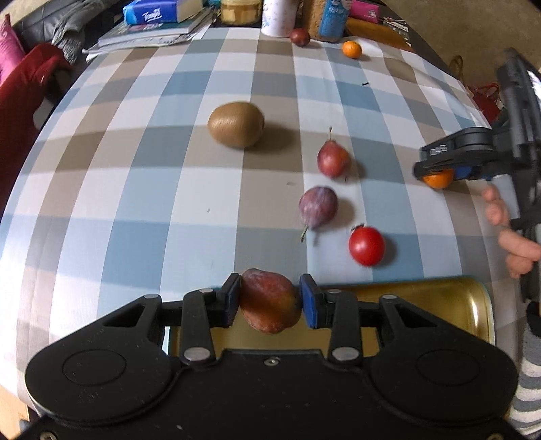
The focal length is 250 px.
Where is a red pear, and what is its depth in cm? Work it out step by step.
Position in the image: (269, 303)
Opposite edges: (270, 271), (270, 334)
Span in the image = 334 - 271 = 63 px
Real span ≈ 3.6 cm
Distance from the camera = focal length · real span / span in the image = 250 · 3.6 / 63 = 14.3 cm
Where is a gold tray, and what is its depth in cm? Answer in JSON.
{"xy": [440, 305], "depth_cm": 21.1}
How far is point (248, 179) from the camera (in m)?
0.25
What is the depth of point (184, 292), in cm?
20.0
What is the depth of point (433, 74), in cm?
42.7
